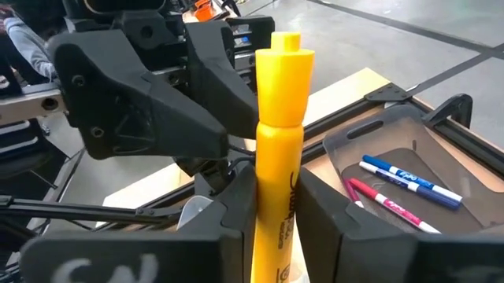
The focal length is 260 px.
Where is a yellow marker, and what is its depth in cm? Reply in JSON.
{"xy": [280, 118], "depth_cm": 8.5}
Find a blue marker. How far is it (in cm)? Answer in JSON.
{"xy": [409, 185], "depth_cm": 35.6}
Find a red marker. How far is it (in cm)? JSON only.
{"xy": [387, 202], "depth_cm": 34.8}
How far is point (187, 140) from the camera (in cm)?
9.9
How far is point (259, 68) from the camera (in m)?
0.083
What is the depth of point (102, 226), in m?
0.547
